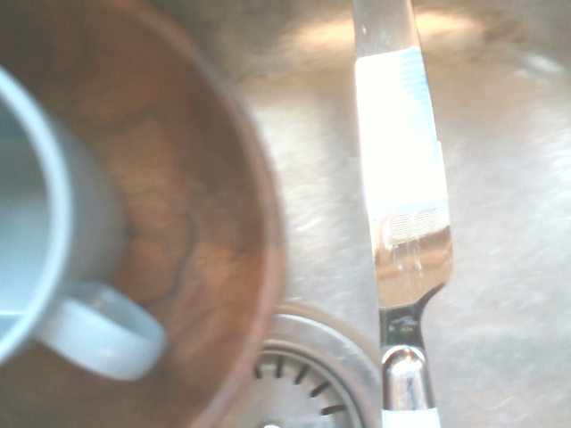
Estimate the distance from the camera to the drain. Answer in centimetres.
Approx. 24.1 cm.
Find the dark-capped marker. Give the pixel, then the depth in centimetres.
This photo doesn't show any dark-capped marker.
